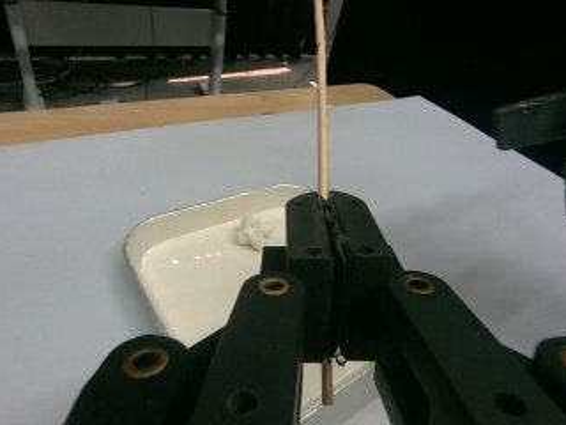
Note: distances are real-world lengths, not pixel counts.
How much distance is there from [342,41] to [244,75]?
0.901m

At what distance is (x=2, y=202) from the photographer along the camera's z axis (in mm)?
259

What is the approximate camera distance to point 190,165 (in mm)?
333

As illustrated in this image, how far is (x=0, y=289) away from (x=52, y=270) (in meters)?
0.026

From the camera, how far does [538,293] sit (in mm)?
288

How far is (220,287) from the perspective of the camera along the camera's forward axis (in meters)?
0.236

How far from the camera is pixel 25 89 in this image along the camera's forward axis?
1.423 meters

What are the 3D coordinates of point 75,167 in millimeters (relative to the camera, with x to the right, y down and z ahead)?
(-164, -36, 303)

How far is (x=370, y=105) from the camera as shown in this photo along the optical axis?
0.517 meters

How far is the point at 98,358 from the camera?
191mm

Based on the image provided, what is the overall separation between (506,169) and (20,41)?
1571mm

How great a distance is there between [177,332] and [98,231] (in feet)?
0.317

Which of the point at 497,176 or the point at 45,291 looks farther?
the point at 497,176

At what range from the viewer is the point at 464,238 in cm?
32.5

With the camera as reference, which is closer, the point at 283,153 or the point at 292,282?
the point at 292,282

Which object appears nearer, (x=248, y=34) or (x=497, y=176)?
(x=497, y=176)

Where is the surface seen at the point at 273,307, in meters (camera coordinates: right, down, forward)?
(-0.002, 0.016, 0.065)
